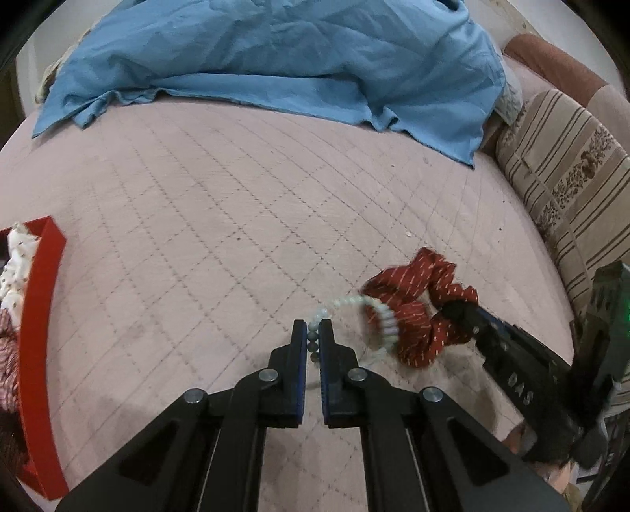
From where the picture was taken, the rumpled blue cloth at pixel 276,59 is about 28.8 cm away.
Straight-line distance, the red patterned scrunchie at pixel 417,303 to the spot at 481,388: 12.7 cm.
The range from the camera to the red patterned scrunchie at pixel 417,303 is 16.4 cm.
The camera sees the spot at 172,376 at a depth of 12.5 cm.
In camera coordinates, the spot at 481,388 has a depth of 16.9 cm.
